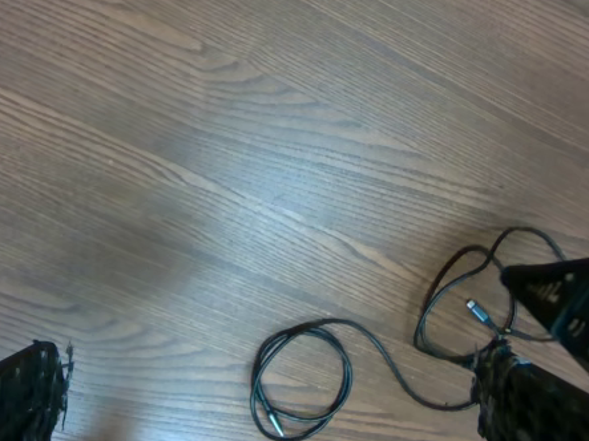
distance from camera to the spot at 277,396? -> around 46.1 centimetres
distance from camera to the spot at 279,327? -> around 45.9 centimetres
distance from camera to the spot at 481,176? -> around 51.4 centimetres
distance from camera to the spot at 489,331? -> around 52.5 centimetres
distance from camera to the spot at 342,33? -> around 46.5 centimetres
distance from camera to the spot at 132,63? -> around 41.2 centimetres
